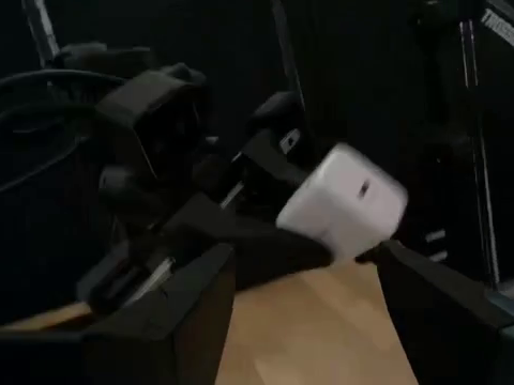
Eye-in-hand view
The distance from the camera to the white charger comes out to 152 millimeters.
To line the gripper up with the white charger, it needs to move 22 millimeters to the right.
